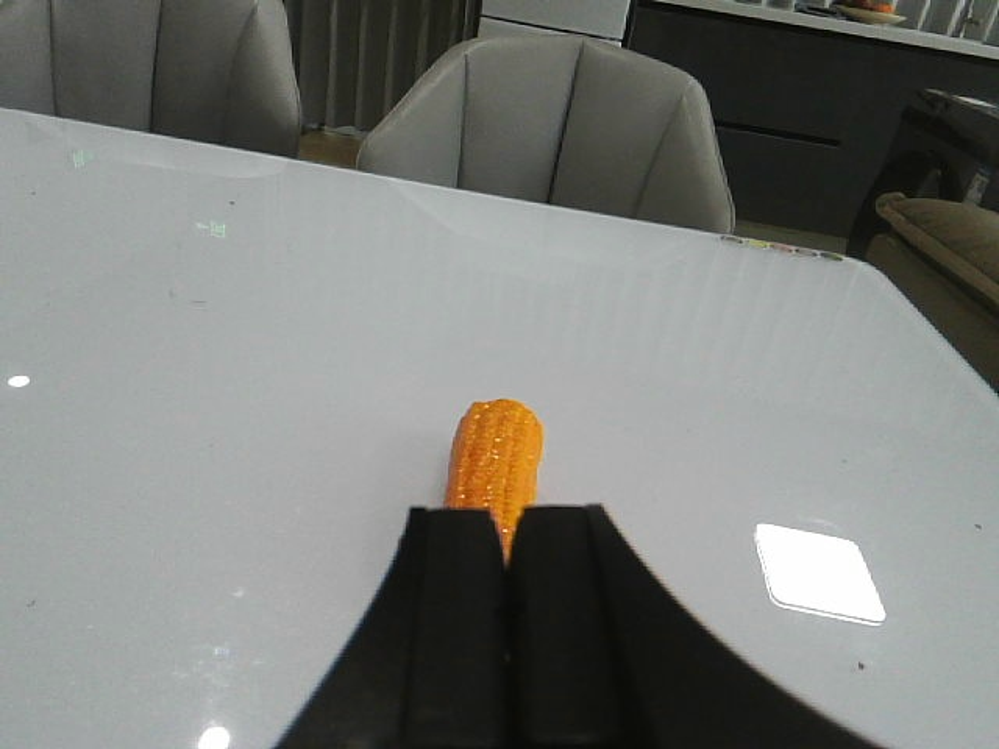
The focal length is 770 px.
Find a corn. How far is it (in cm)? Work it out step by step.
Location: (497, 437)
Endpoints: (450, 469), (536, 483)
Span in the image = sqrt((536 - 450)^2 + (483 - 469)^2) = 87 px
True span: about 4.2 cm
Distance from the camera = focal length * true span / span in the image = 770 * 4.2 / 87 = 37.2 cm
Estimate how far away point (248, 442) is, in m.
0.414
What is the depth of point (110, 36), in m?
1.126
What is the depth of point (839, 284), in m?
0.794
